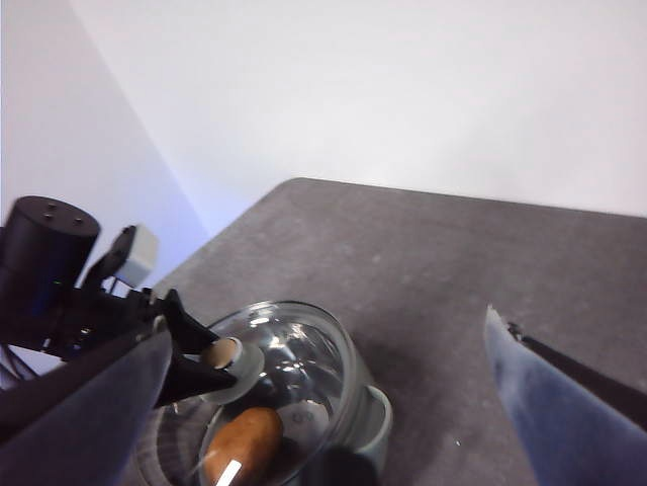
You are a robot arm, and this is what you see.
From the fingertips, how far forward (along the gripper axis) is the orange-brown potato? I need it in centimeters. Tell me briefly.

About 23.8 cm along the axis.

Left or right of the gripper: the orange-brown potato? Tell me briefly.

Easy: left.

Homework: given the wrist camera view, must the robot's hand move up or down to point directly at the orange-brown potato? Tell me briefly.

Down, toward the orange-brown potato.

